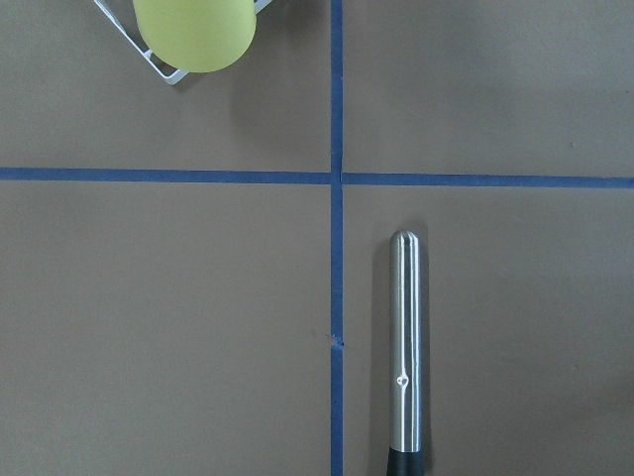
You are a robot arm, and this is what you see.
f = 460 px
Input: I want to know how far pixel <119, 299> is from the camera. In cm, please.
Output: approximately 36.6 cm
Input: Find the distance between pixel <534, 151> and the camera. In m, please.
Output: approximately 0.395 m
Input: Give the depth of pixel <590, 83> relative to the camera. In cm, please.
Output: approximately 40.0 cm
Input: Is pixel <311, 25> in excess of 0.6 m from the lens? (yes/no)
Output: no
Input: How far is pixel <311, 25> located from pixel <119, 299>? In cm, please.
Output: approximately 27.3 cm
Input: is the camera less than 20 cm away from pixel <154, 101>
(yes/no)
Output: no
